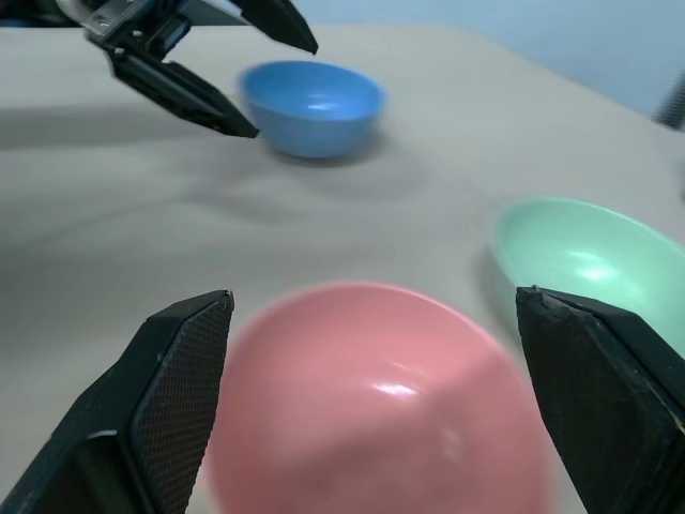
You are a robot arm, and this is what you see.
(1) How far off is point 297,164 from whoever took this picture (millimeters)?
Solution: 366 millimeters
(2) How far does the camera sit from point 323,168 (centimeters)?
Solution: 36.8 centimeters
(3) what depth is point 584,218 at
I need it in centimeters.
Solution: 28.9 centimeters
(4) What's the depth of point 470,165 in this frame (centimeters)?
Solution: 40.9 centimeters
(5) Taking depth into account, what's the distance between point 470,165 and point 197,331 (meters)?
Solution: 0.379 meters
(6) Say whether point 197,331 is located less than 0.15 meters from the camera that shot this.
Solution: yep
